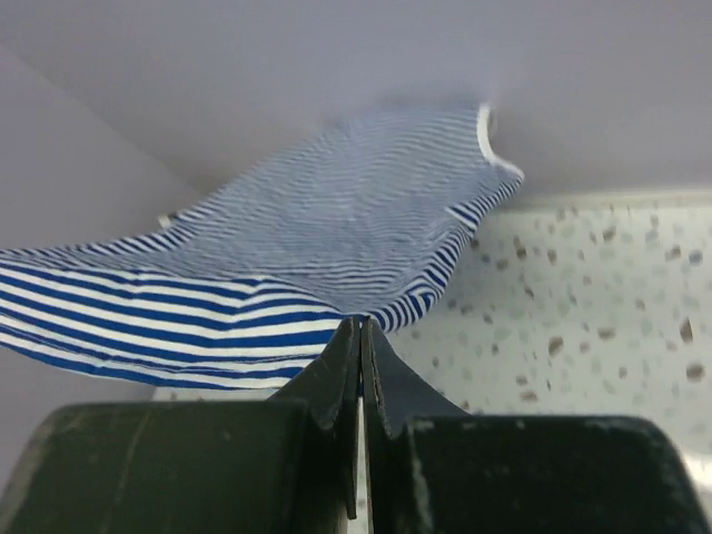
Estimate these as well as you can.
> What depth does the camera see pixel (132, 32) at?
The depth is 548 millimetres.
> Looking at this photo, what's the depth of pixel (650, 372)?
Pixel (650, 372) sits about 482 millimetres away.
> Depth to pixel (145, 516), please.
Close to 29 millimetres.
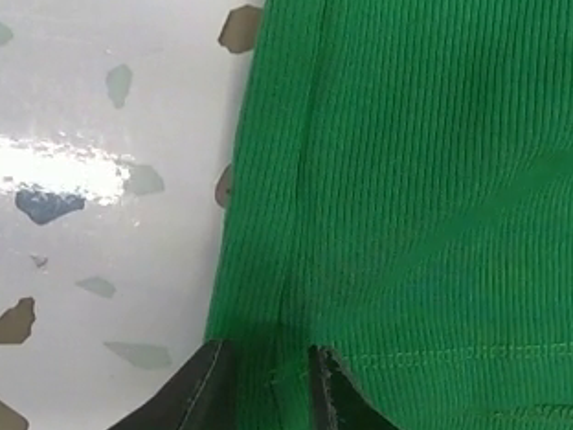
> What depth does the camera see pixel (114, 388) at?
The depth is 164 millimetres.
> Looking at this photo, what's the depth of pixel (24, 171)?
Pixel (24, 171) sits about 149 millimetres away.
> Depth to pixel (483, 166), please.
Close to 145 millimetres.
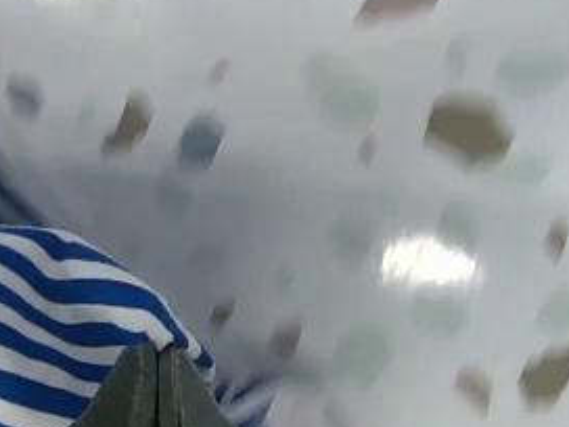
> What depth does the camera see pixel (254, 333) at?
The depth is 247 millimetres.
> Looking at this photo, what's the depth of pixel (547, 287)?
Pixel (547, 287) sits about 225 millimetres away.
> Depth to pixel (229, 72), please.
Close to 226 millimetres.
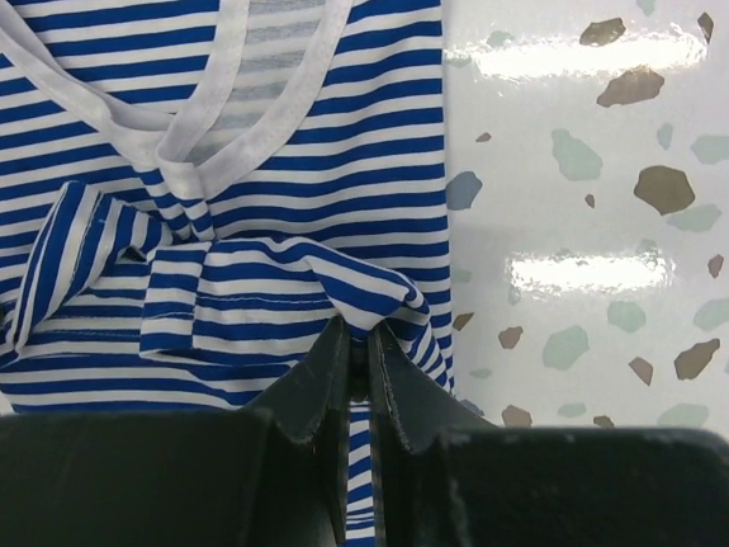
> What depth does the camera see pixel (419, 212) at?
The depth is 179 millimetres.
> Looking at this photo, what's the depth of pixel (638, 99)?
Pixel (638, 99) sits about 168 millimetres away.
> Depth to pixel (217, 375), please.
Close to 168 millimetres.
